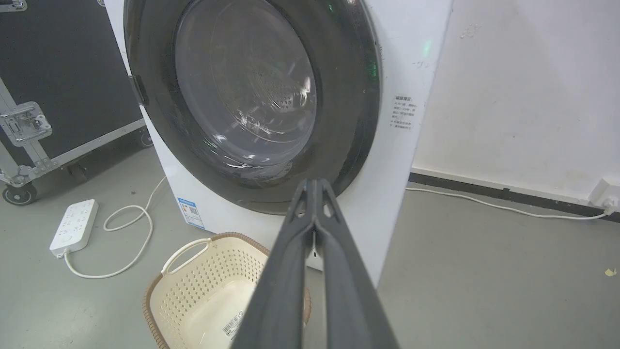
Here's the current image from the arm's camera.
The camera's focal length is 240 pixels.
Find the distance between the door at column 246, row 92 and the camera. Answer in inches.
Close to 18.3 inches.
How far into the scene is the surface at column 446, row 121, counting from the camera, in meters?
The surface at column 446, row 121 sits about 0.819 meters away.
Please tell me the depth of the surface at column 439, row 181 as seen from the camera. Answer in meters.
Estimated at 0.931 meters.
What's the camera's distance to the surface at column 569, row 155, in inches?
Roughly 28.6 inches.
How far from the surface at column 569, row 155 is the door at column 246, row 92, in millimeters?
Straight line: 1015 millimeters.
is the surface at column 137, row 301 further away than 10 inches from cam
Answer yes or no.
yes
